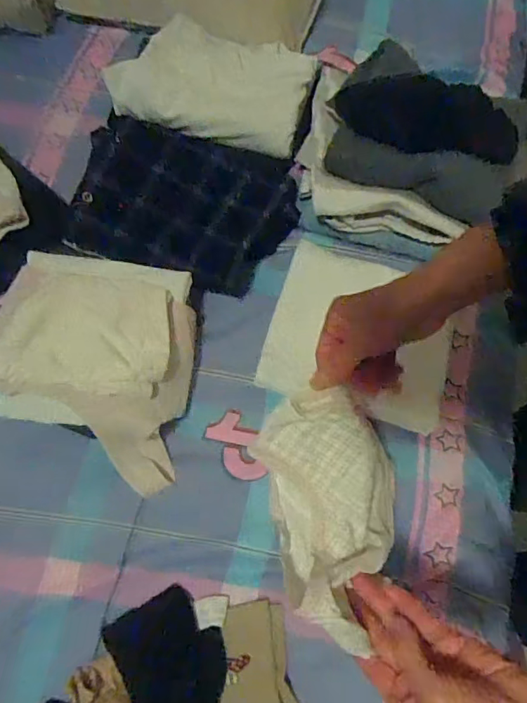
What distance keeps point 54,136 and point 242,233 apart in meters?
0.30

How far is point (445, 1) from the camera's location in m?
0.77

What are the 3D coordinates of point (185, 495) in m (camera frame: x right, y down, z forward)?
(-0.091, 0.169, 0.583)

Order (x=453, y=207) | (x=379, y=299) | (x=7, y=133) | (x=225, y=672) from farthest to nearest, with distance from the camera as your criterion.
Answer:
(x=7, y=133) > (x=453, y=207) > (x=225, y=672) > (x=379, y=299)

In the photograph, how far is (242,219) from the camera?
0.65 m

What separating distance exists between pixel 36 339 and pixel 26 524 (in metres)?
0.21

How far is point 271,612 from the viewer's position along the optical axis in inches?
21.50

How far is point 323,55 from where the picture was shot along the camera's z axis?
2.320ft

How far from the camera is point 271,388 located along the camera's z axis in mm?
627

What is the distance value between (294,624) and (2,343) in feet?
1.43

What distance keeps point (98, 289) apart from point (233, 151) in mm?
270

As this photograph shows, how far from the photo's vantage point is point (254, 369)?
2.082 feet

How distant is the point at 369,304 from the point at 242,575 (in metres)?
0.34

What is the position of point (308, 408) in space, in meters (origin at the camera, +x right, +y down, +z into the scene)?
(0.038, 0.048, 0.425)

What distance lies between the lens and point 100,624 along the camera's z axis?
535mm

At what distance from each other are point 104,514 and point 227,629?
0.19m

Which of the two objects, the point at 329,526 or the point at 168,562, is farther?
the point at 168,562

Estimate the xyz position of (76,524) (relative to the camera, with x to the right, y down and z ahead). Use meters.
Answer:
(-0.214, 0.198, 0.566)

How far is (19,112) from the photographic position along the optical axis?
69.2 cm

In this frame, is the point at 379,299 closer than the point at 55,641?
Yes

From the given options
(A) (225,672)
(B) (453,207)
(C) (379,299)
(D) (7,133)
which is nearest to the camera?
(C) (379,299)

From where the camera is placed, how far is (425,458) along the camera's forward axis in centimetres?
60.1
